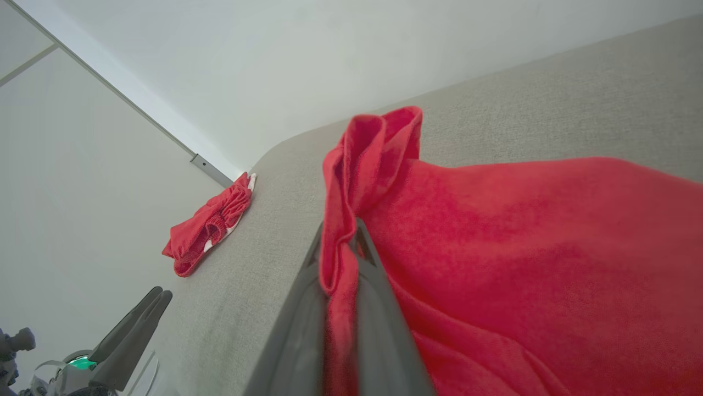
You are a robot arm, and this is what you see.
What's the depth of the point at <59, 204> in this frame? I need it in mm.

The camera is separated from the point at <59, 204> by 786 millimetres.

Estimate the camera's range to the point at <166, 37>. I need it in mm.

The camera sees the point at <166, 37> at a depth of 723 millimetres.

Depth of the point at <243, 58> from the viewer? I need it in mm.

From the look of it, the point at <243, 58> is 674 millimetres from the camera.

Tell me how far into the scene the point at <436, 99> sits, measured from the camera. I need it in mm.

The estimated depth of the point at <436, 99> from the camera is 352 millimetres.

